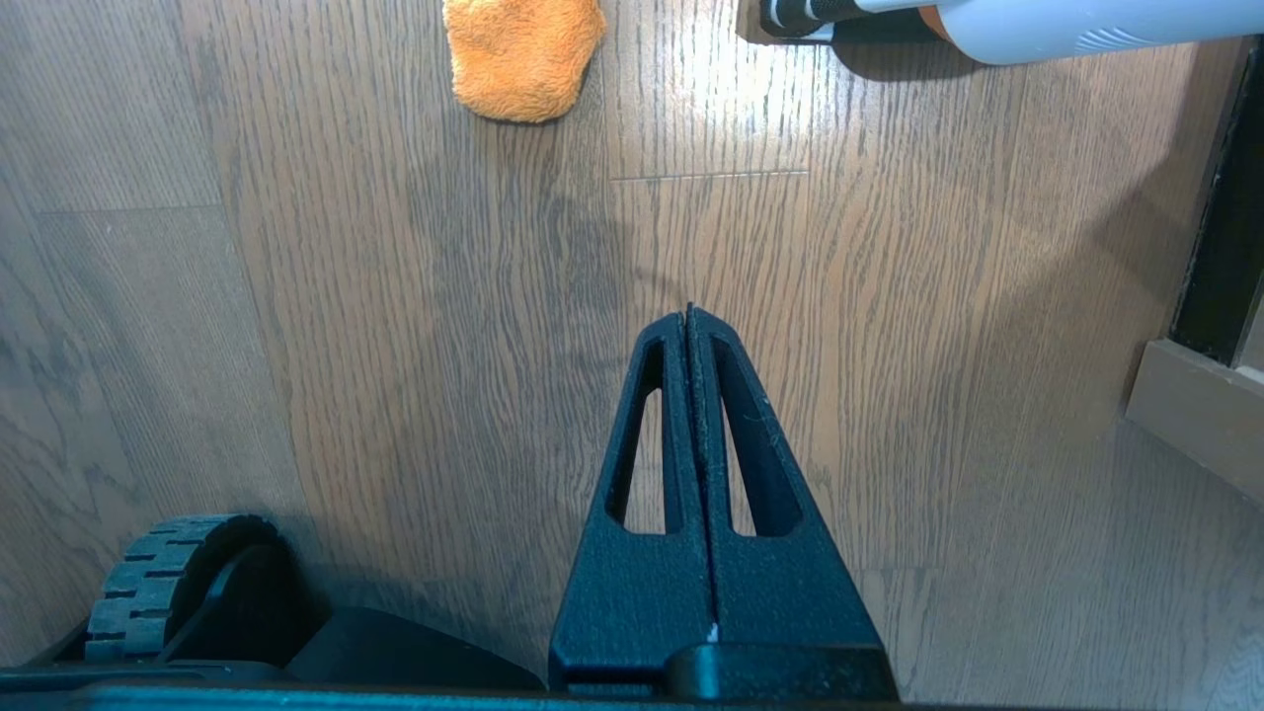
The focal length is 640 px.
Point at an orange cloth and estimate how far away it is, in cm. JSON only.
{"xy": [519, 40], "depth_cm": 35.2}
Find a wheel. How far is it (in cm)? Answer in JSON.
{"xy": [155, 586], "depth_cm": 39.2}
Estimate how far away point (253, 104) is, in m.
0.393
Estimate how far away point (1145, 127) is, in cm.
39.9
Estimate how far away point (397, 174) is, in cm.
40.8
